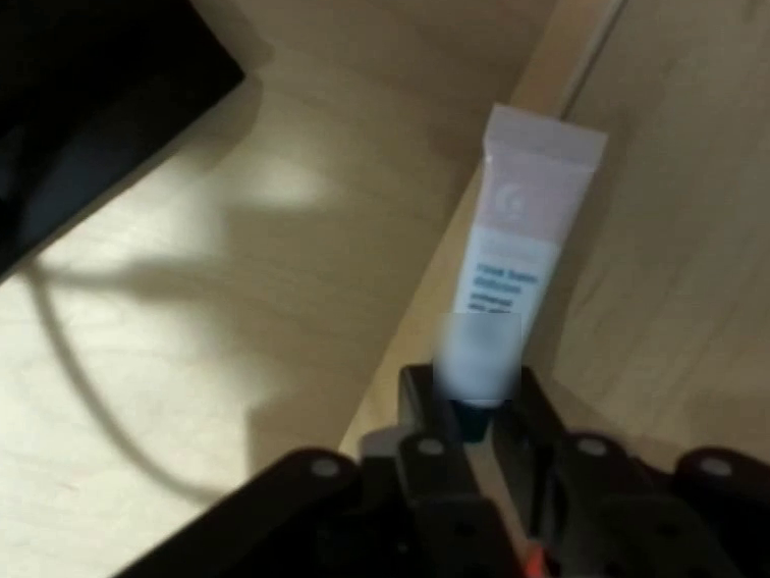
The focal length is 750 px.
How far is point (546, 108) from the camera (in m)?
0.15
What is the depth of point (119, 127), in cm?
20.1
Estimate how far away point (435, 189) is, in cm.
23.1
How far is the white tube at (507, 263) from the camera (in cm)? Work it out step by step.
Real size ≈ 5.8 cm
Opposite edges: (466, 403), (551, 118)
Apparent size = √((551 − 466)² + (403 − 118)²) = 297 px
Distance = focal length × real size / apparent size = 750 × 5.8 / 297 = 14.6 cm
